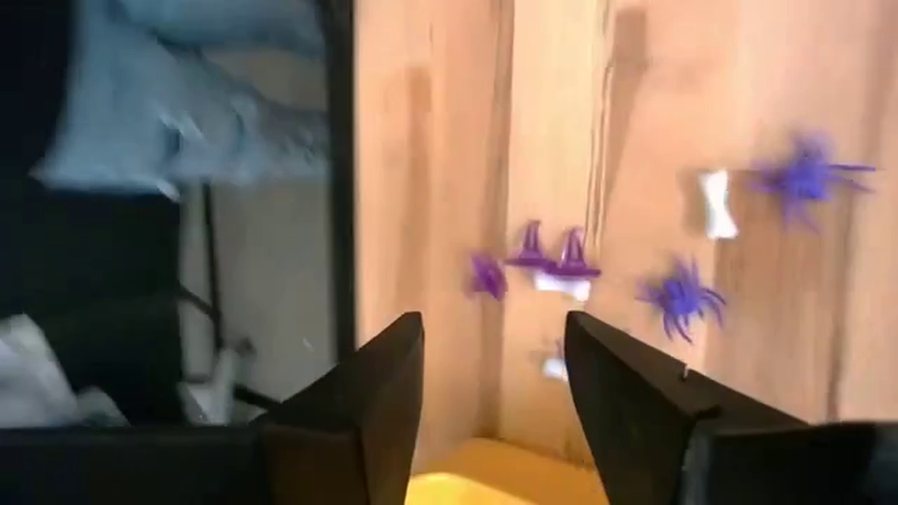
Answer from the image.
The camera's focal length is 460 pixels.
Is a small leftward camera yaw a good way to centre the spider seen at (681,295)?
[A] yes [B] no
[B]

Is the horizontal gap from the spider to the left edge bigger than half the image width?
[A] yes [B] no
[A]

